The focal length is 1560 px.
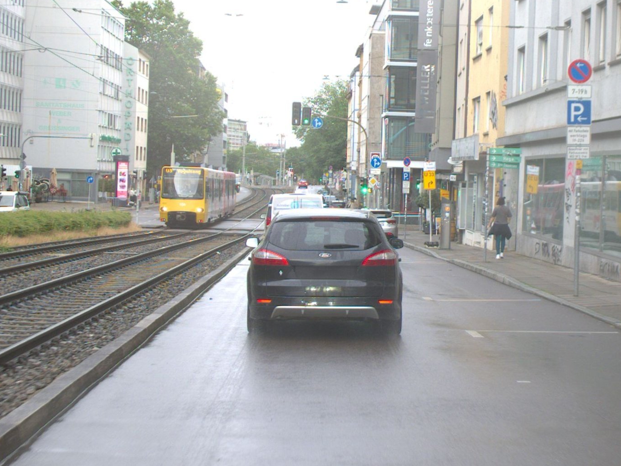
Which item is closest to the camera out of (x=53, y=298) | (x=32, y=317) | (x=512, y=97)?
(x=32, y=317)

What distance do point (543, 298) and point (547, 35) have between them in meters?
19.0

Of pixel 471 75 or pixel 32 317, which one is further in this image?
pixel 471 75

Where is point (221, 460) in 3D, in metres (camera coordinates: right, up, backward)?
(-0.52, -1.34, -9.22)

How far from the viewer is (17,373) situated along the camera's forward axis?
45.5 feet

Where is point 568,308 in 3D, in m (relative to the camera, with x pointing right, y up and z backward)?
(3.90, -1.13, -23.51)

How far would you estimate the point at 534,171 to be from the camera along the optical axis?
145 ft

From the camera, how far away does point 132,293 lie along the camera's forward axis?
86.8 ft

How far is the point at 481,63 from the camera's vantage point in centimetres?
6052

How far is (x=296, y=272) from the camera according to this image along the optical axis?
666 inches

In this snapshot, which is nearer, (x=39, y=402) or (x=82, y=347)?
(x=39, y=402)

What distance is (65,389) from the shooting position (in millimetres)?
11569

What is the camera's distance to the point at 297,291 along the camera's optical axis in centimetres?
1691

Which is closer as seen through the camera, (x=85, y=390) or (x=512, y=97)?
(x=85, y=390)

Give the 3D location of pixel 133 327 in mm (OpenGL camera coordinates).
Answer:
(-2080, -1101, -18279)

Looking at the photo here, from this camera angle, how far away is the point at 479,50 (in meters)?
65.8

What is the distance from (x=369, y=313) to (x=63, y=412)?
6.55 metres

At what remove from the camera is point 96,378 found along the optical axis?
12.6 metres

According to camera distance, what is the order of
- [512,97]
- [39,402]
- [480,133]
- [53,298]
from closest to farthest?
[39,402] → [53,298] → [512,97] → [480,133]

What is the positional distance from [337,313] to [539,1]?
3066 cm

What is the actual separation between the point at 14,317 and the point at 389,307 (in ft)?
19.7

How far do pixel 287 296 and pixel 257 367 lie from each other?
8.19 feet

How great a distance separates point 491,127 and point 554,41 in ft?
51.4
